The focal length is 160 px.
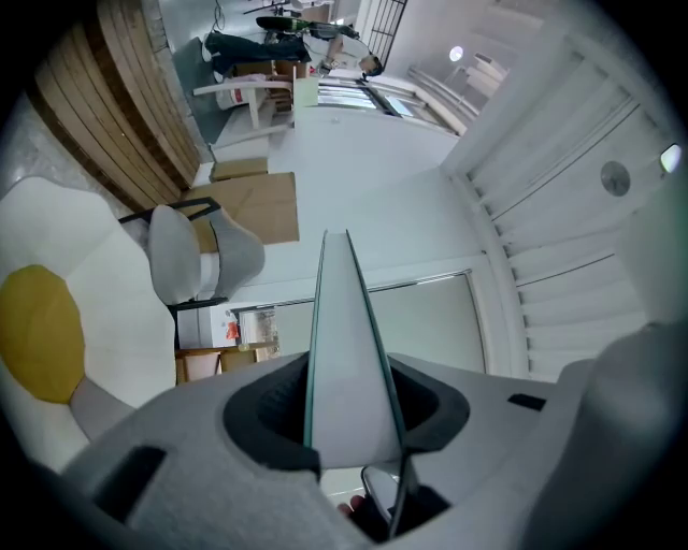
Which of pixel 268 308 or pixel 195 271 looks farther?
pixel 268 308

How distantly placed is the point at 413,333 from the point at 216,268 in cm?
150.5

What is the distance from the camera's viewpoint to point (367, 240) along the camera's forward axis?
113.9 cm

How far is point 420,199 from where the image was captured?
4.477 ft

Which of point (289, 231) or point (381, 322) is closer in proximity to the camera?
point (289, 231)

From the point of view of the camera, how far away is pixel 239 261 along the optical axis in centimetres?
86.5

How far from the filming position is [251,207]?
1.020 metres

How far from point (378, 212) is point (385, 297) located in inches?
26.51

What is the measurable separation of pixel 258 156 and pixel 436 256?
1.769m

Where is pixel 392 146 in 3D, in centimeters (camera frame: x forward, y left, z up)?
(157.0, -55.9, 145.7)

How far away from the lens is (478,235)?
1.370 metres

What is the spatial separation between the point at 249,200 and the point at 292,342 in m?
1.066

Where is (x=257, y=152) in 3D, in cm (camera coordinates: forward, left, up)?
(112.8, 76.2, 105.1)

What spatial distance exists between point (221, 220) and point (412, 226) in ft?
4.357

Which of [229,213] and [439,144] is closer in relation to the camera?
[229,213]

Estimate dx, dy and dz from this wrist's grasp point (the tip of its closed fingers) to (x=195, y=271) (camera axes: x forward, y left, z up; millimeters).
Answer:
(578, 807, 57)

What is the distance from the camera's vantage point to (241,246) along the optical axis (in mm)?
869

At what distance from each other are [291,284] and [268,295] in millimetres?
160

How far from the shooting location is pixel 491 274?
1.263 m

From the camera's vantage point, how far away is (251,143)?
3.389ft

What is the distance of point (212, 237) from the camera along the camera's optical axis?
921mm

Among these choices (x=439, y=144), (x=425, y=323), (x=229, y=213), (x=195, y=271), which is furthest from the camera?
(x=439, y=144)

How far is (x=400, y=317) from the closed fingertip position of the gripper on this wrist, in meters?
1.215

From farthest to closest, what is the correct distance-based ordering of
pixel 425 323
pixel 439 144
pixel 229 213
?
pixel 439 144
pixel 425 323
pixel 229 213

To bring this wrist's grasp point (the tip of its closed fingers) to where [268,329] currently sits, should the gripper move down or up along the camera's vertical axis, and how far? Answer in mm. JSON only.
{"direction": "down", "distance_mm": 418}

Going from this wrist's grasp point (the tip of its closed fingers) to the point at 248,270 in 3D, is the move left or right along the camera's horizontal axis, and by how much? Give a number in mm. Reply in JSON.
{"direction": "left", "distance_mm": 577}

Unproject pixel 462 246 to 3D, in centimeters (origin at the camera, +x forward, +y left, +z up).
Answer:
(129.9, -108.8, 23.5)
